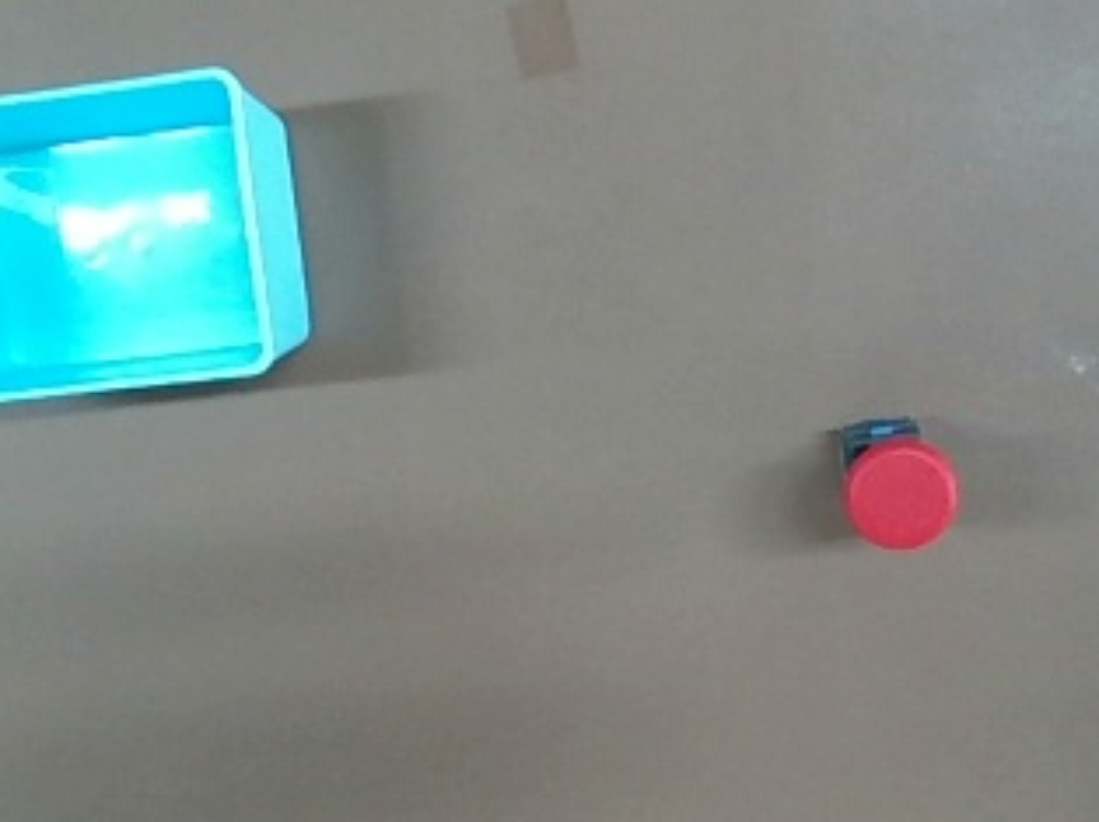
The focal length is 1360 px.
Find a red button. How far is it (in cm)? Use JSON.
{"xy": [901, 487], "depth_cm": 46.4}
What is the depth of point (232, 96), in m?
0.475
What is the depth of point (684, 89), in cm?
52.9
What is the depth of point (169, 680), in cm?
57.3
